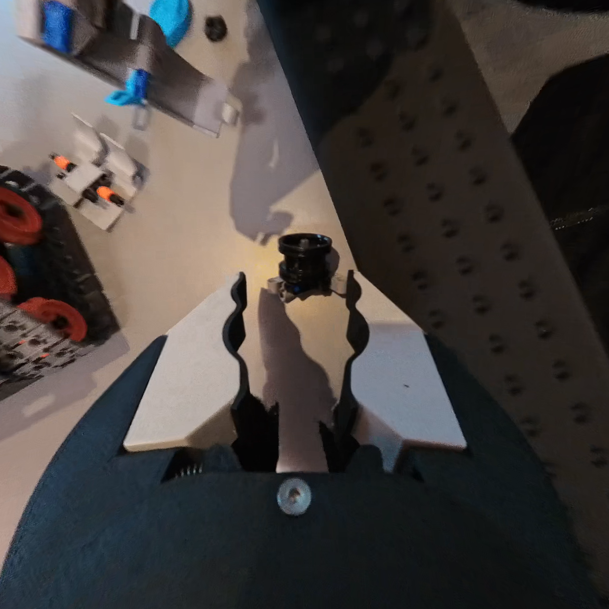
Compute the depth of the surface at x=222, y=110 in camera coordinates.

13.5 centimeters

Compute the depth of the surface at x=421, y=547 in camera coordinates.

4.4 centimeters

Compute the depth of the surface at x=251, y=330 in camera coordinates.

17.8 centimeters

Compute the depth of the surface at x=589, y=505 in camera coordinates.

13.7 centimeters

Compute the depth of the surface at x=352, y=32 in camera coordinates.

16.0 centimeters

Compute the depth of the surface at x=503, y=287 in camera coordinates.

14.5 centimeters

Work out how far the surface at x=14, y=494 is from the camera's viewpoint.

18.8 centimeters

